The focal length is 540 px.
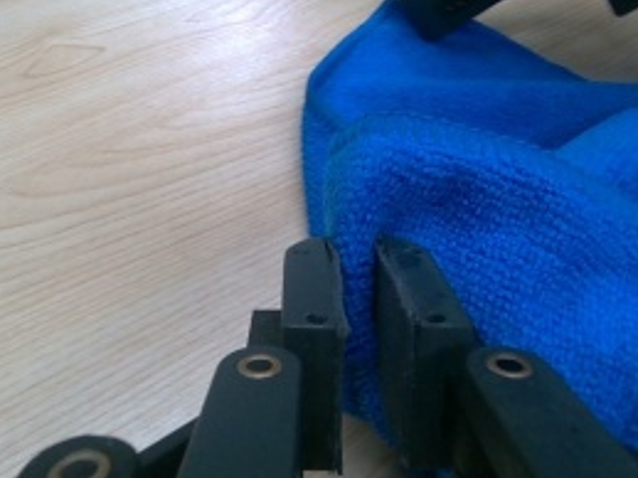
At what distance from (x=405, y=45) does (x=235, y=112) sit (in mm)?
78

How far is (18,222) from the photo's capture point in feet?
0.529

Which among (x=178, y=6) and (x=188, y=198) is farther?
(x=178, y=6)

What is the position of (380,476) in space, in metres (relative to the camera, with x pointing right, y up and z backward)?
(0.015, -0.060, -0.134)

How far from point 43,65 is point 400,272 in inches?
6.90

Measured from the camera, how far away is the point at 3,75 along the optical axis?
195 millimetres

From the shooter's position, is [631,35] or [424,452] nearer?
[424,452]

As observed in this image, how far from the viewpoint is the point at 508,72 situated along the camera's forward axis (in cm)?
22.4

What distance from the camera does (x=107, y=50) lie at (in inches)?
8.21

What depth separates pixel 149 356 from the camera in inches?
5.65

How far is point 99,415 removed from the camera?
0.133m

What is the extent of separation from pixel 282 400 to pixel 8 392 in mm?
105

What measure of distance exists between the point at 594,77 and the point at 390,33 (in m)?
0.091

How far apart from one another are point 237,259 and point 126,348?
0.136ft

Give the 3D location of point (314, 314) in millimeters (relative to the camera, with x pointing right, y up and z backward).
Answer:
(-1, -11, -81)

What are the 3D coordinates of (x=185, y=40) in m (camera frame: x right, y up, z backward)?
(-0.054, 0.081, -0.217)

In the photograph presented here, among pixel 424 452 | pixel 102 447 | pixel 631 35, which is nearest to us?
pixel 102 447

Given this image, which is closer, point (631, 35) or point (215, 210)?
point (215, 210)

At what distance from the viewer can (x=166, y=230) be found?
0.545 feet

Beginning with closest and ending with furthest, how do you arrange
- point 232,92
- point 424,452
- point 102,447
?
point 102,447 < point 424,452 < point 232,92

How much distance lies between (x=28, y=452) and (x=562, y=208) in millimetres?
136

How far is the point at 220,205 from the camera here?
0.174 metres

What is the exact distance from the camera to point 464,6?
21.6 cm
